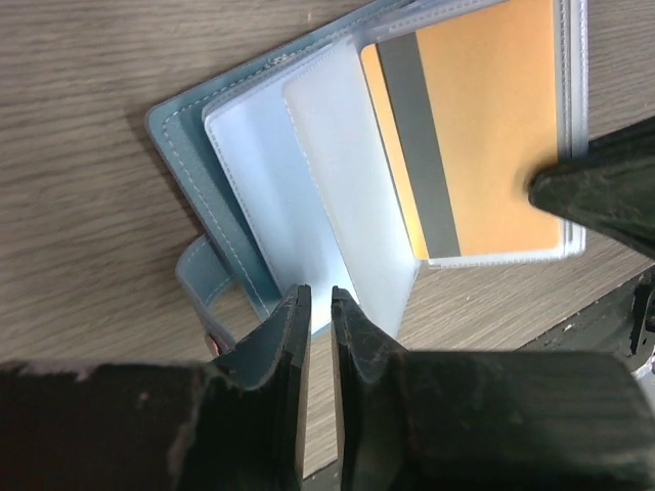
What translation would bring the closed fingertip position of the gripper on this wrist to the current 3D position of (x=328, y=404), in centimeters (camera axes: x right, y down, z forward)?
(0.3, 5.4, 3.6)

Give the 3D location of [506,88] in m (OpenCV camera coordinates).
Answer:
(0.054, -0.048, 0.121)

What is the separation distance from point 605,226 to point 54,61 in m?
0.164

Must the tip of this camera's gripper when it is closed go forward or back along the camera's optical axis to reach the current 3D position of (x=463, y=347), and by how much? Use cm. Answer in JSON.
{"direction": "forward", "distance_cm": 7.6}

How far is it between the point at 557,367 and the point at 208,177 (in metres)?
0.110

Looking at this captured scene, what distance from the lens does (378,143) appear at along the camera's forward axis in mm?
146

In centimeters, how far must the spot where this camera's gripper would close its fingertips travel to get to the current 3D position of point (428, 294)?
7.1

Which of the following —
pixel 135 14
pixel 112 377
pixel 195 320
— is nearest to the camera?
pixel 112 377

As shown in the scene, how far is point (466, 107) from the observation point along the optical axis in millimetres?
129

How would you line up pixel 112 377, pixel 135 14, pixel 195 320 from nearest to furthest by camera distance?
pixel 112 377 → pixel 135 14 → pixel 195 320

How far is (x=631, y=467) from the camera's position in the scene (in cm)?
2.9

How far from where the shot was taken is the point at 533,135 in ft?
0.410

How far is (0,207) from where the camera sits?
0.104 m

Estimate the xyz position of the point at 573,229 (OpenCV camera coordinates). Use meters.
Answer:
(0.083, -0.006, 0.136)

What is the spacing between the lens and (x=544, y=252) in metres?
0.144

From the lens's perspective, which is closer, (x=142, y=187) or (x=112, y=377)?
(x=112, y=377)

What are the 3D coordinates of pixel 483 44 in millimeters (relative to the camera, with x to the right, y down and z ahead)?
(45, -59, 116)

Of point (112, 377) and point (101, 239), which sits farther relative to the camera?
point (101, 239)

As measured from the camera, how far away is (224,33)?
0.117 m

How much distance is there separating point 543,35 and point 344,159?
0.219ft

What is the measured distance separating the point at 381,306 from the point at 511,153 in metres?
0.076

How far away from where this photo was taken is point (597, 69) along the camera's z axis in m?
0.209

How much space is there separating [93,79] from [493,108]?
0.116 meters

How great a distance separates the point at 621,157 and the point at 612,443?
114 millimetres

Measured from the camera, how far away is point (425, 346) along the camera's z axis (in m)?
0.208

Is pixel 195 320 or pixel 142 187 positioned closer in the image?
pixel 142 187

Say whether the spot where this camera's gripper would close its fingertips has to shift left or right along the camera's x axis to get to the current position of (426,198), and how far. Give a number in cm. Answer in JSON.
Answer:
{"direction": "right", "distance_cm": 4.1}
